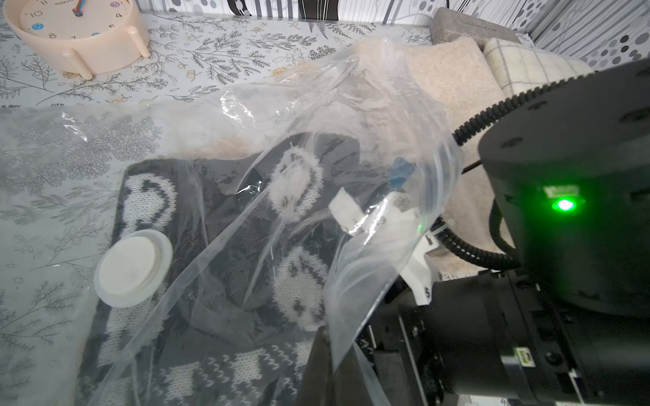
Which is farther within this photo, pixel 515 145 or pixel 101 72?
pixel 101 72

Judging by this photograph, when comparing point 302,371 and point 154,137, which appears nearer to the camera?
point 302,371

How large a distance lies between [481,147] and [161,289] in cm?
24.3

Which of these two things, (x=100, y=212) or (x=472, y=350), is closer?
(x=472, y=350)

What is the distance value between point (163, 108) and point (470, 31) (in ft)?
1.626

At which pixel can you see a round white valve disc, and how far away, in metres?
(131,267), 0.187 metres

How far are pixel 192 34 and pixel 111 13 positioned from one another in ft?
0.285

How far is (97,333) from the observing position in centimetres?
18.5

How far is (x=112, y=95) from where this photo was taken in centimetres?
27.3

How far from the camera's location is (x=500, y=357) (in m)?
0.106

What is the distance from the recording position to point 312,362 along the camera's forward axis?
7.3 cm

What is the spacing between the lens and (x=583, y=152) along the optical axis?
5.9 cm

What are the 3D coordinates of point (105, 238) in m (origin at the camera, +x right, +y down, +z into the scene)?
(-0.212, 0.031, 0.216)

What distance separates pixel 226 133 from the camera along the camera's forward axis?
0.274 m

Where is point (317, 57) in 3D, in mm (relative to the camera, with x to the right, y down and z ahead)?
(-18, -216, 359)

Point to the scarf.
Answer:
[225, 274]

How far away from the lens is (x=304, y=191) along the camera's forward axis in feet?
0.750

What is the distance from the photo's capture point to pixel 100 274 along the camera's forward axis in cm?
18.6

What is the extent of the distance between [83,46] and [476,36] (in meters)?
0.559
